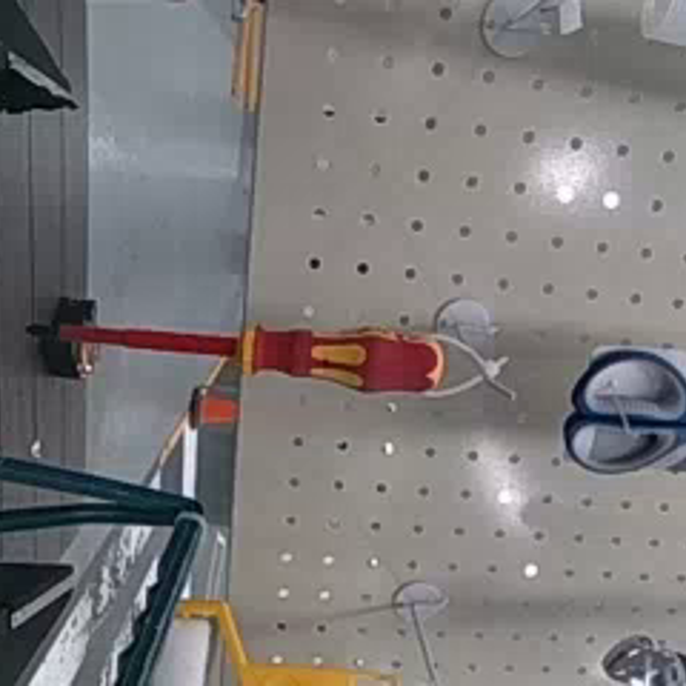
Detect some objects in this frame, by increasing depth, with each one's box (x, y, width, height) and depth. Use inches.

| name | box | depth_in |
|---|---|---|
| red screwdriver | [29, 323, 417, 71] | 11.8 |
| metal pegboard hook | [426, 300, 91, 100] | 15.2 |
| metal pegboard hook | [392, 580, 57, 106] | 17.5 |

